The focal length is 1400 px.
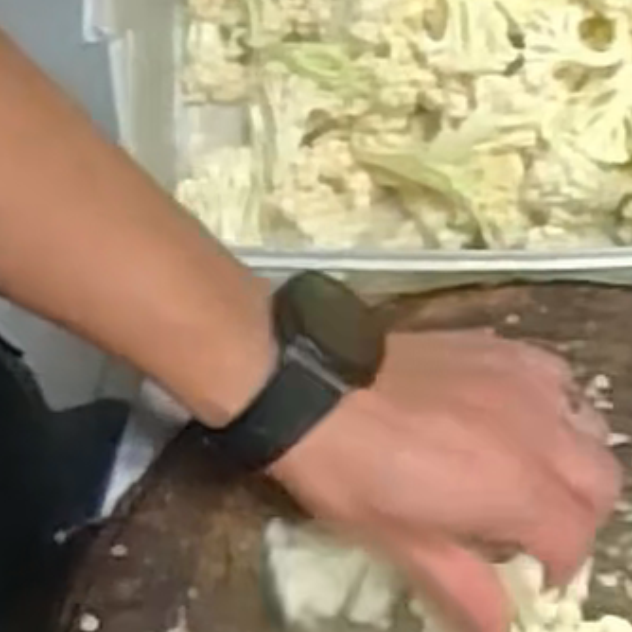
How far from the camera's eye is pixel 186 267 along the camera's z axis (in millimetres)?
469

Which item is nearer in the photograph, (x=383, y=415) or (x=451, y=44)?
(x=383, y=415)

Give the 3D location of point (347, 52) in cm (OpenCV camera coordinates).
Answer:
(1.5, -12.6, 65.9)

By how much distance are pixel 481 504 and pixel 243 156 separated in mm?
268

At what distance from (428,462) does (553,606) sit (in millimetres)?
103

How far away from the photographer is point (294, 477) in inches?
19.51

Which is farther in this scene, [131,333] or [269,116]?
[269,116]

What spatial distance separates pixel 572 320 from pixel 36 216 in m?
0.259

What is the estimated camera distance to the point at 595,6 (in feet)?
2.125

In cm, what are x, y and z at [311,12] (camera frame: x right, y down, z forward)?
(-0.2, -14.9, 68.1)

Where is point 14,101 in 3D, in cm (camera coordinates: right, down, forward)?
(-9.5, -6.8, 44.2)

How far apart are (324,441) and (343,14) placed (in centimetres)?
24.9

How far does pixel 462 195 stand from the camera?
660mm

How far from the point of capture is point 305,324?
0.493 m

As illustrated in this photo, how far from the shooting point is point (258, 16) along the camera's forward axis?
2.261ft

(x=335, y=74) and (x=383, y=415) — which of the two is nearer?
(x=383, y=415)

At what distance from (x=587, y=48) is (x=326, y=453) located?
275mm

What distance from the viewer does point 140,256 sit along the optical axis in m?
0.464

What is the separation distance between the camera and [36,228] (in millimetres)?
451

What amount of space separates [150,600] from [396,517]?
0.140 meters

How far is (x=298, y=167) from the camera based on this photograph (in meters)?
0.672
